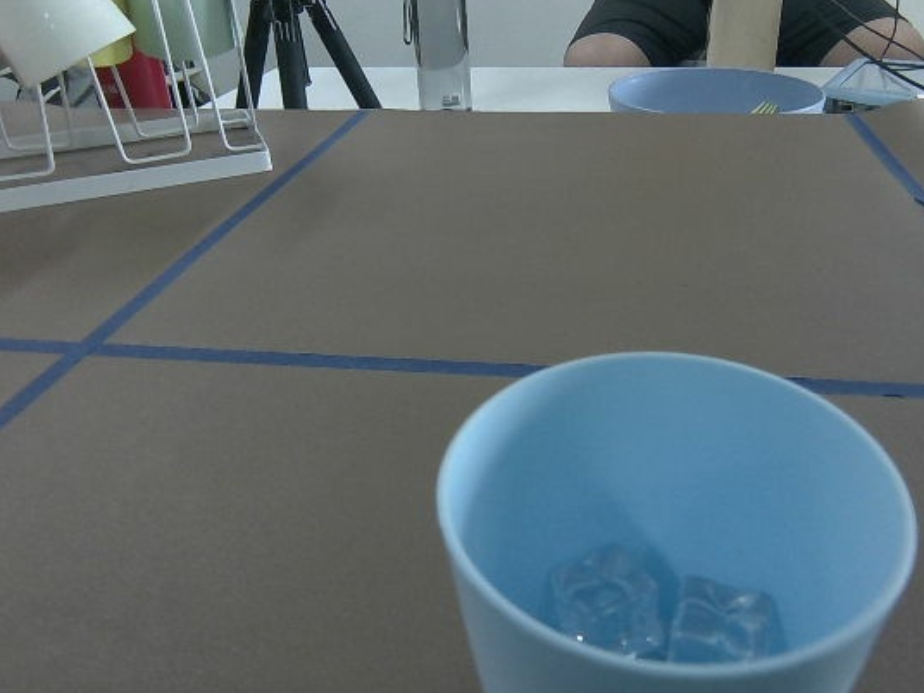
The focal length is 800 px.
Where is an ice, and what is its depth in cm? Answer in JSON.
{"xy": [604, 592], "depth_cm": 17.2}
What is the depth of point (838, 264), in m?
0.40
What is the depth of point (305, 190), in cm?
52.0
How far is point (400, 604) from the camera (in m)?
0.22
